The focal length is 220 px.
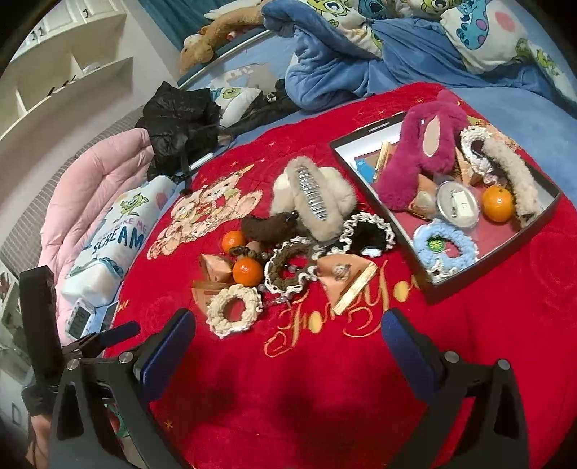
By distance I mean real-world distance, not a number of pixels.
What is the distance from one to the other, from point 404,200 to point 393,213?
2.1cm

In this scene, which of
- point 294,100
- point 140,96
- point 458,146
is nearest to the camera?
point 458,146

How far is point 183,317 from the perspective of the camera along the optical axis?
0.10 meters

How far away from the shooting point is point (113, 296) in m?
0.47

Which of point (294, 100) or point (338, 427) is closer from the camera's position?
point (338, 427)

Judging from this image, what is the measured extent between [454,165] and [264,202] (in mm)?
323

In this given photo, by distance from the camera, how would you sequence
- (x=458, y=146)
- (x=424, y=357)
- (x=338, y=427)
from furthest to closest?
(x=458, y=146)
(x=338, y=427)
(x=424, y=357)

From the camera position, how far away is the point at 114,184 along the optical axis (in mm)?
849

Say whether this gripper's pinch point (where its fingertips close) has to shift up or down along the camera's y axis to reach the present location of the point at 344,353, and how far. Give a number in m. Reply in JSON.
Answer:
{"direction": "down", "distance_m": 0.056}

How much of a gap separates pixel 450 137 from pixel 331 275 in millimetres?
202

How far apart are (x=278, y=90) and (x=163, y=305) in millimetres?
1194

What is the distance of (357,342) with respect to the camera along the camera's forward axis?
170 mm

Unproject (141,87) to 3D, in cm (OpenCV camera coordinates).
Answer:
(-111.9, -120.8, 109.8)

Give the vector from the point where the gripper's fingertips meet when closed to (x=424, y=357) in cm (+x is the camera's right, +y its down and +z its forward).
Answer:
(5.0, 0.6, -6.6)

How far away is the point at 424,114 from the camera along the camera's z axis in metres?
0.21

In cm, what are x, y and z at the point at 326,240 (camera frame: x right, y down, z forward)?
(4.0, -0.4, 22.5)

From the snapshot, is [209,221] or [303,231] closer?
[303,231]

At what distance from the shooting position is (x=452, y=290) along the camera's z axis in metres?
0.14

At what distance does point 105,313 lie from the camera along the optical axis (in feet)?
1.40

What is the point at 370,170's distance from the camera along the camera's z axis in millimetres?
307

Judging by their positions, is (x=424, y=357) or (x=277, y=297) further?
(x=277, y=297)

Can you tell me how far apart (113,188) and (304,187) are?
1.10 m

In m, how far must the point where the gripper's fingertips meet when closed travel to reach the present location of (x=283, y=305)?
0.11

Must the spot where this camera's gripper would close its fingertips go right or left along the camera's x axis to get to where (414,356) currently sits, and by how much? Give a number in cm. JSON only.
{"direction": "right", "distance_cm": 5.0}

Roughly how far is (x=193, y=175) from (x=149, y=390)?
3.165ft

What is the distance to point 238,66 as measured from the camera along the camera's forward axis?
0.99 m

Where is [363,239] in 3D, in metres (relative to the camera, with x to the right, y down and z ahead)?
(0.077, -0.005, 0.216)
